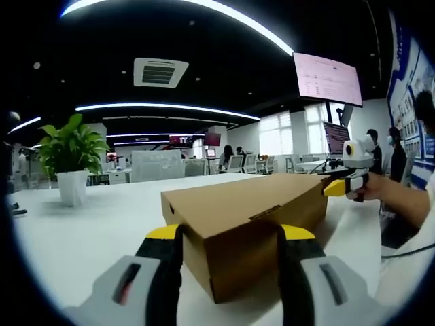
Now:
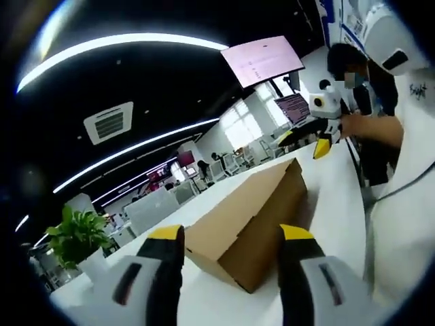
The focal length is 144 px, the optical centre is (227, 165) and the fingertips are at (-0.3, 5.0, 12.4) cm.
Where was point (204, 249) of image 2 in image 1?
[193, 216]
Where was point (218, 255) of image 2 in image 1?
[209, 234]
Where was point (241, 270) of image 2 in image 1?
[222, 272]
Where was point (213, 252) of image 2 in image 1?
[203, 227]
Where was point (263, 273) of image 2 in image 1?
[243, 286]
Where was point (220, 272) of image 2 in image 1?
[199, 261]
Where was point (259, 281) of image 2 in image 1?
[233, 294]
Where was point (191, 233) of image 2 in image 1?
[186, 194]
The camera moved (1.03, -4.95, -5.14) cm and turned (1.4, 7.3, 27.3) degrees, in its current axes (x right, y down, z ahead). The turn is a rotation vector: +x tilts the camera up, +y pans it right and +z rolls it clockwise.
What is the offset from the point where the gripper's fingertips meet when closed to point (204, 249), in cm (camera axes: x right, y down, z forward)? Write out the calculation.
Same point in image 1: (193, 216)
Lens distortion: too large to triangulate
Depth by eye ≈ 16.5 cm
Right of the camera ≈ -3.1 cm
Down from the camera ≈ 11.2 cm
Offset = (right, down, depth) − fingertips = (-3.1, 11.2, 16.5) − (-0.3, 5.0, 12.4) = (-2.8, 6.2, 4.1) cm
Between the fingers? no
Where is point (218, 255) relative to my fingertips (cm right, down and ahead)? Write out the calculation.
Same point in image 1: (209, 234)
Lens distortion: too large to triangulate
Depth by eye ≈ 13.8 cm
Right of the camera ≈ -1.0 cm
Down from the camera ≈ 10.2 cm
Offset = (right, down, depth) − fingertips = (-1.0, 10.2, 13.8) − (-0.3, 5.0, 12.4) = (-0.7, 5.2, 1.4) cm
Between the fingers? no
